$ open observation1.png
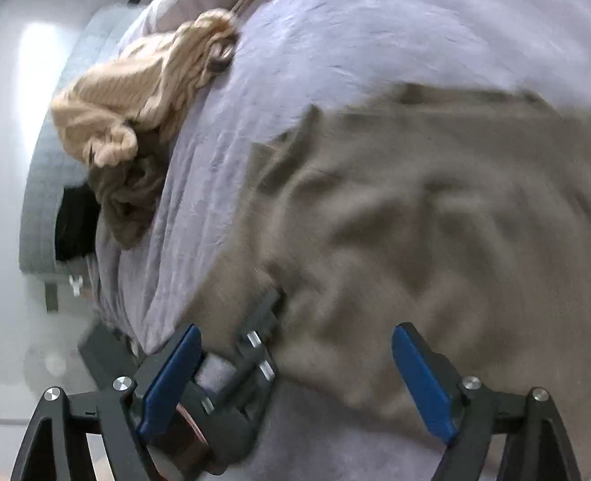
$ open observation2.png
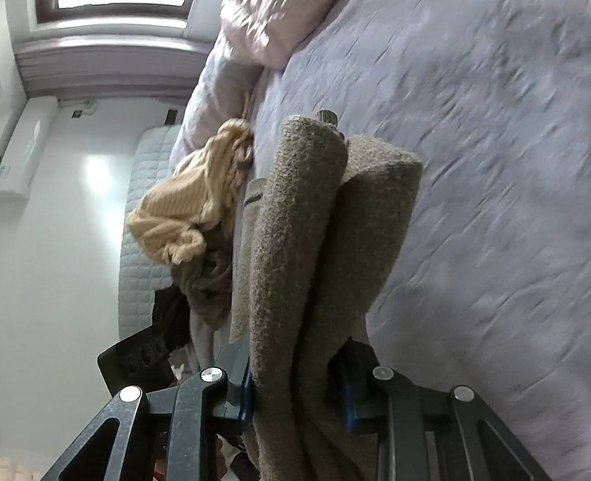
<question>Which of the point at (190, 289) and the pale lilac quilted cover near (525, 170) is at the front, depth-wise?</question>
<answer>the pale lilac quilted cover near (525, 170)</answer>
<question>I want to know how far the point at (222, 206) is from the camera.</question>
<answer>~32.3 in</answer>
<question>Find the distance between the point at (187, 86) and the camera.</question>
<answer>~76.4 in</answer>
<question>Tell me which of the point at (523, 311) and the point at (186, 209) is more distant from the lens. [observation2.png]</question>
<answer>the point at (186, 209)</answer>
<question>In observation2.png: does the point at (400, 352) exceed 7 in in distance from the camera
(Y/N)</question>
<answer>Y</answer>
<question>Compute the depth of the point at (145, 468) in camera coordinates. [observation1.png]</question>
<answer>~1.6 in</answer>
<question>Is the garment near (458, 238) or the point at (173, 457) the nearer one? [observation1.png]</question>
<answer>the point at (173, 457)</answer>
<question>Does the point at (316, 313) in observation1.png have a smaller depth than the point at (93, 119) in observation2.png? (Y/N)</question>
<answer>Y</answer>
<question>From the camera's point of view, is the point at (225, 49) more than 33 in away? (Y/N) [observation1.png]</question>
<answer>N</answer>
